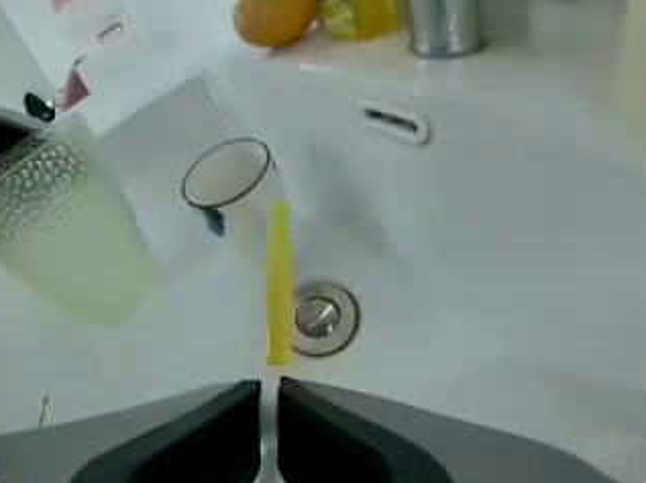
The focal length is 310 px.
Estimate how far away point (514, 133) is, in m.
0.11
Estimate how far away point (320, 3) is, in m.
0.21
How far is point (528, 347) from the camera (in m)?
0.14
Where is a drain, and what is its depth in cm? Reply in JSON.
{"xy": [327, 308], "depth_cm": 23.2}
